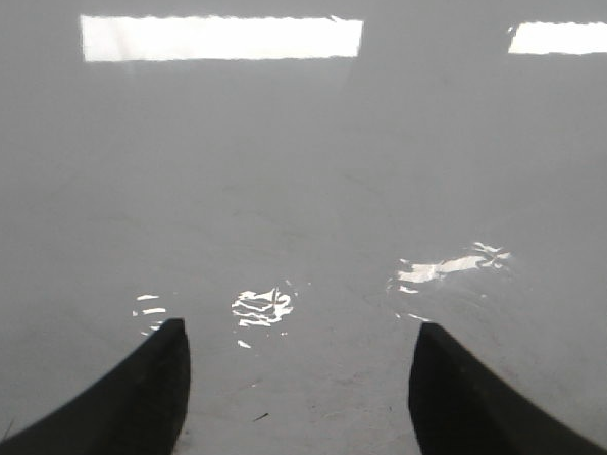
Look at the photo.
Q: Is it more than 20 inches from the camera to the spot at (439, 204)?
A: no
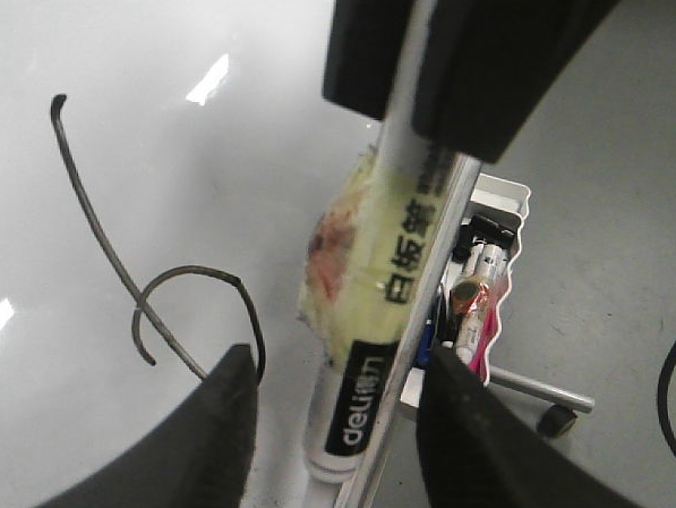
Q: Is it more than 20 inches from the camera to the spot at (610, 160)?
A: yes
